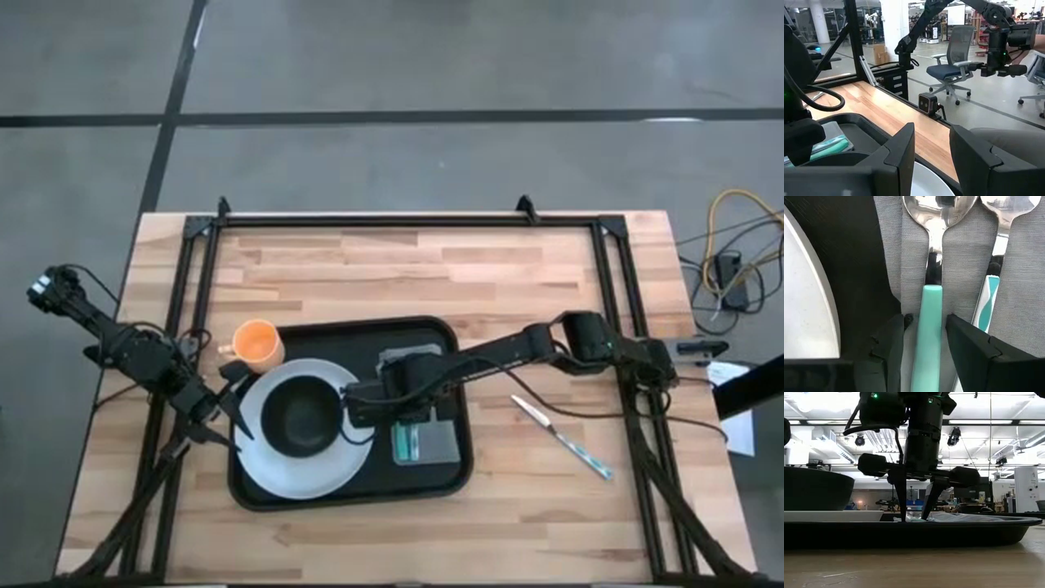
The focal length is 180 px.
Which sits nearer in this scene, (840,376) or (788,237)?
(840,376)

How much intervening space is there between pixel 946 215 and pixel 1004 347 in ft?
0.220

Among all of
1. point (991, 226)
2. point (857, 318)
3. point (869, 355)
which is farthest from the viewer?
point (857, 318)

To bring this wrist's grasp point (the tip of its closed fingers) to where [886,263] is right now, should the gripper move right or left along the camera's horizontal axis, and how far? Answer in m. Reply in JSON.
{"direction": "left", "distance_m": 0.025}

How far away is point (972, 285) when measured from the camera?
0.104 meters

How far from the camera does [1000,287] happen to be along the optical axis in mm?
100

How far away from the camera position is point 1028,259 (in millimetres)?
94

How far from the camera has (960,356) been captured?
8.3 centimetres

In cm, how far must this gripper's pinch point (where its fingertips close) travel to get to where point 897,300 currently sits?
2.4

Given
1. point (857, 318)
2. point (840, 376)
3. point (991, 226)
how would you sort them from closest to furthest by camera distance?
point (840, 376) → point (991, 226) → point (857, 318)

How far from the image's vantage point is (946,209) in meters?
0.090

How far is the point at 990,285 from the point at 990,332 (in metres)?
0.032

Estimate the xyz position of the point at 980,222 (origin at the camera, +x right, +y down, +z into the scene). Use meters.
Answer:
(0.035, -0.038, 0.093)

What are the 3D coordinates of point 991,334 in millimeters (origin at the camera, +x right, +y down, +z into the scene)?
(48, 25, 109)

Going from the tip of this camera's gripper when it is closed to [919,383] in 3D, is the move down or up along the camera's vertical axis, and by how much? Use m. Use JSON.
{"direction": "down", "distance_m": 0.036}

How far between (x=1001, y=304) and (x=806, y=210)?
0.409 feet

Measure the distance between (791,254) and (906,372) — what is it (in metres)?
0.106

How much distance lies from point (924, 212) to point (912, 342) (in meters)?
0.078

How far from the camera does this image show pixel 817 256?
0.338 ft

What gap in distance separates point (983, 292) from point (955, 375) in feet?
0.204

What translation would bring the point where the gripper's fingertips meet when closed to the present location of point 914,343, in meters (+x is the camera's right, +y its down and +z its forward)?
(-0.009, 0.014, 0.006)

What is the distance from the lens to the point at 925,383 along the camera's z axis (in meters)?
0.108

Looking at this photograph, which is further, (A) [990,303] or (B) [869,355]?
(A) [990,303]

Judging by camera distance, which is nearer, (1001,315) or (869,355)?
(869,355)

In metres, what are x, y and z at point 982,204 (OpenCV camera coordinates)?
(0.034, -0.045, 0.089)

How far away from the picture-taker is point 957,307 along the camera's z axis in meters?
0.109

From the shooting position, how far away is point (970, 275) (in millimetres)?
102
